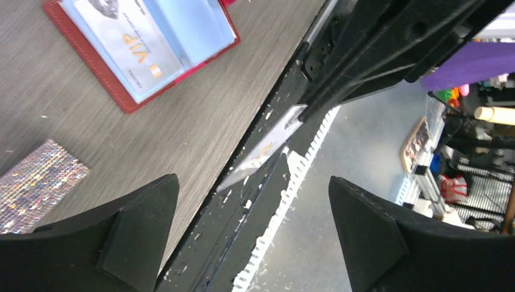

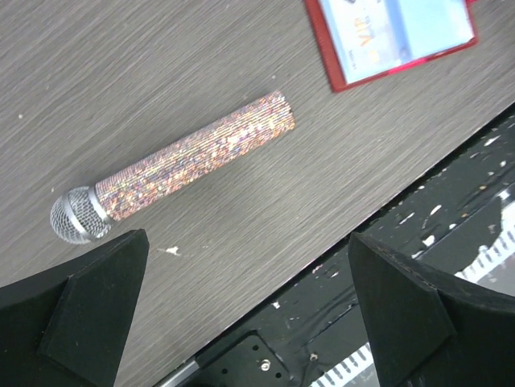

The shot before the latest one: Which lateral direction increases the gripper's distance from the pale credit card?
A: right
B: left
A: right
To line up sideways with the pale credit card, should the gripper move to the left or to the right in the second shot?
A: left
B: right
B: right
